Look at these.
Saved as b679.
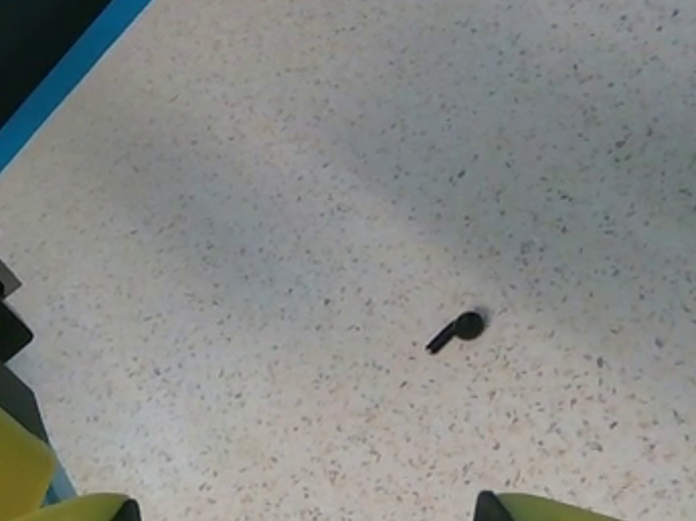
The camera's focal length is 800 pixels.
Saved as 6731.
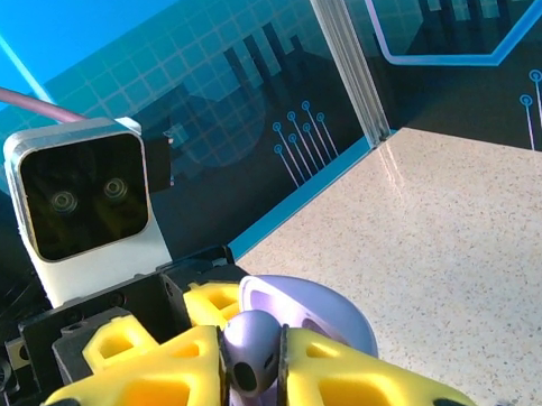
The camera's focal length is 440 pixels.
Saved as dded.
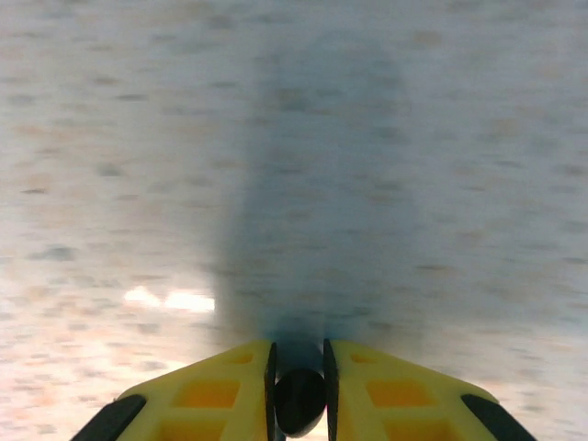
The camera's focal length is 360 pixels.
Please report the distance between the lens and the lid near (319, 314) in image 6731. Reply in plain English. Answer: The camera is 10.4 centimetres from the lid near (319, 314) in image 6731.
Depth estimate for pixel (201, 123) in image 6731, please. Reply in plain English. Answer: It's roughly 75.9 centimetres from the lens.
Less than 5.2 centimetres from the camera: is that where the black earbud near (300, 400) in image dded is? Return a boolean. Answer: False
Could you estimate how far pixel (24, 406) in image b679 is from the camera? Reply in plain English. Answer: The camera is 12.9 centimetres from pixel (24, 406) in image b679.
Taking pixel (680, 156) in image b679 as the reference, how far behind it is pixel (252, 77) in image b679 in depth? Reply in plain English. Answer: Roughly 18.6 centimetres.
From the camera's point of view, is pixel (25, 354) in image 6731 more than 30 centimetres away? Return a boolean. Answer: False
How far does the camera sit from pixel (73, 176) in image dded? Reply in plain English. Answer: Estimated at 8.3 centimetres.
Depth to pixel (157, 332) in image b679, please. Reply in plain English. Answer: 51.0 centimetres.
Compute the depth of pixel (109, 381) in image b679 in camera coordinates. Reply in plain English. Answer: Approximately 51.0 centimetres.
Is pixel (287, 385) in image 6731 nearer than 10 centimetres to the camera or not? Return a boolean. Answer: True
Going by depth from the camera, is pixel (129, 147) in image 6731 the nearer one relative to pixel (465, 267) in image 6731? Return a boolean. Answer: True
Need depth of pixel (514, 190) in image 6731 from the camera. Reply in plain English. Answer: Depth: 62.7 centimetres.
